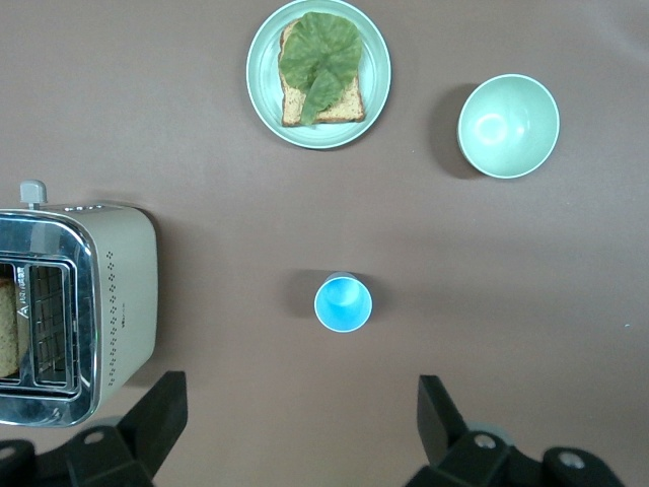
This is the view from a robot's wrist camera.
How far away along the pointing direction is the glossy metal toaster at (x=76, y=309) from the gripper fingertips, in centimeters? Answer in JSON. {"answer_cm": 26.5}
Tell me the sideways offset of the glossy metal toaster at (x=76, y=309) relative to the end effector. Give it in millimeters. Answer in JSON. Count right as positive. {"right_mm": -268}
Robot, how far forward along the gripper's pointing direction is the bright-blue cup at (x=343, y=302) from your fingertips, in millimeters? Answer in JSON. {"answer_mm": 426}
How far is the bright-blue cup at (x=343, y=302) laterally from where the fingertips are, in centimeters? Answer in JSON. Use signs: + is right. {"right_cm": 3.3}
